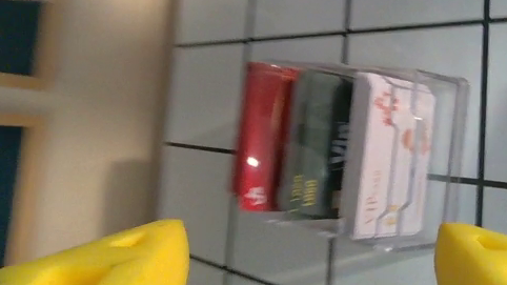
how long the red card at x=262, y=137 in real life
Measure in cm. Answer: 9.1 cm
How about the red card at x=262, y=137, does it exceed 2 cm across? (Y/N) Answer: Y
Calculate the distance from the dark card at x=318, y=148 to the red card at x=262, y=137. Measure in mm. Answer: 35 mm
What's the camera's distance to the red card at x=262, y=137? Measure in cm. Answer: 25.7 cm
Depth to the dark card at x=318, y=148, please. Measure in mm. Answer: 250 mm
